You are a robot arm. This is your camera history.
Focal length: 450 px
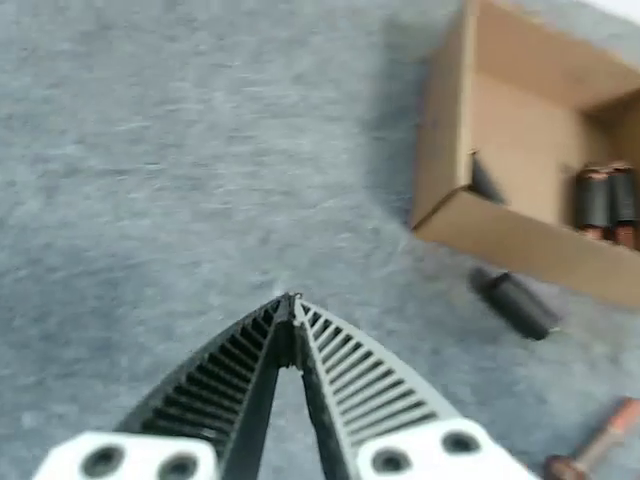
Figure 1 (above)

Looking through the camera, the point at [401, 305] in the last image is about 222 mm away.
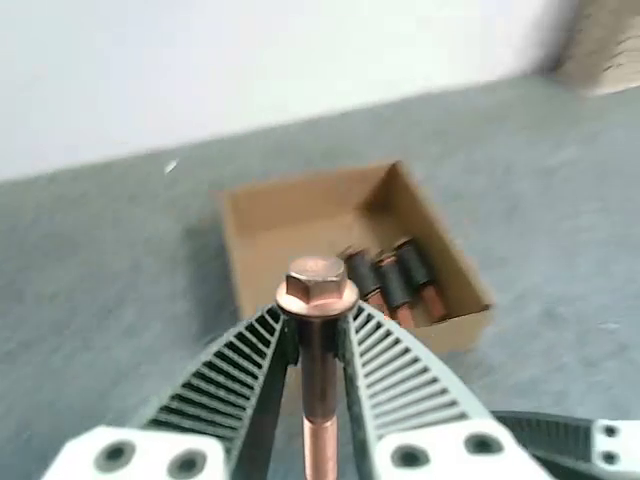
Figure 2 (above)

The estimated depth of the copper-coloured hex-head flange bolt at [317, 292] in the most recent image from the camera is 115 mm.
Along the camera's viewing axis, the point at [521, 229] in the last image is 394 mm out.
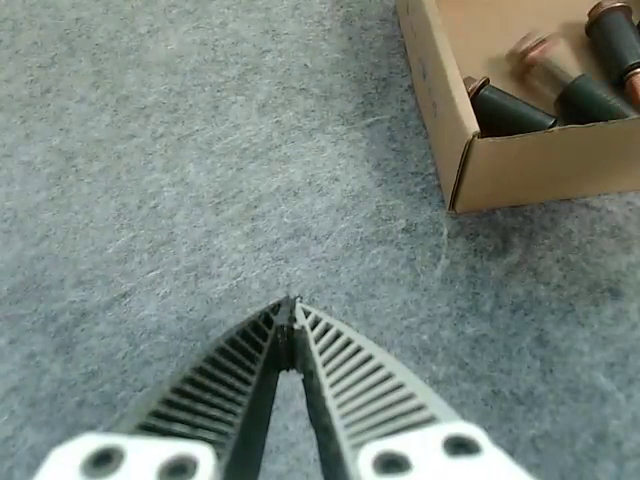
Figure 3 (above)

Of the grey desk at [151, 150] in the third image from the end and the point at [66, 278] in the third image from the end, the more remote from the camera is the grey desk at [151, 150] in the third image from the end.
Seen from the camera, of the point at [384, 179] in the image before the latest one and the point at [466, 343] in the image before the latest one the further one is the point at [384, 179] in the image before the latest one.
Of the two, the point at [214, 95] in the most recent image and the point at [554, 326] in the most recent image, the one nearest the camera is the point at [554, 326] in the most recent image.
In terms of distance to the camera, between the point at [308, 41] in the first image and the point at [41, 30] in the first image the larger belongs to the point at [308, 41] in the first image.
